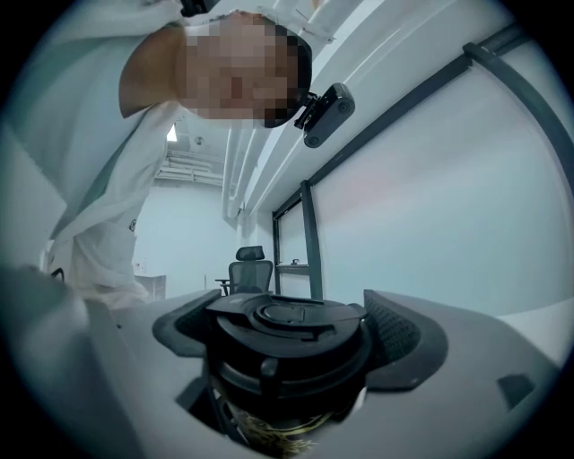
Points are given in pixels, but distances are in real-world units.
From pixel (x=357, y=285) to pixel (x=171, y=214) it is 3.28 m.
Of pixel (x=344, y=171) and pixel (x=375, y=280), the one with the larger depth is pixel (x=344, y=171).
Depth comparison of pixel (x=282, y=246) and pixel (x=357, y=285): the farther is pixel (x=282, y=246).
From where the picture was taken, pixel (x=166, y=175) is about 2.10 m away.
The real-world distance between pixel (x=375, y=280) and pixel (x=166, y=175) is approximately 3.58 m.
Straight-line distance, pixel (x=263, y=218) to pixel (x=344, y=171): 1.41 m.
